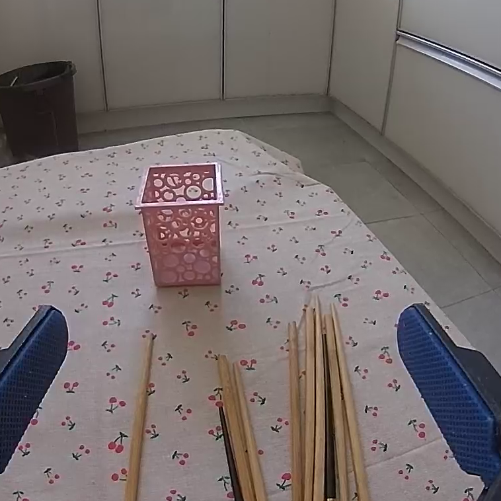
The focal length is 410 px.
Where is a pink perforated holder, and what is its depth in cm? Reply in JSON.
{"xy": [162, 205], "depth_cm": 35.0}
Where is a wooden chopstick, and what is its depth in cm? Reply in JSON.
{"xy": [129, 500], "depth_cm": 21.6}
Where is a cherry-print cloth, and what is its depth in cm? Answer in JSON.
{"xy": [53, 232], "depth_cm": 47.2}
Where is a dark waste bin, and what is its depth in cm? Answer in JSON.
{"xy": [34, 98], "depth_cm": 95.9}
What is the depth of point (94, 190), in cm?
54.4
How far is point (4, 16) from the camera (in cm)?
105.1
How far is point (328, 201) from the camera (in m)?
0.544
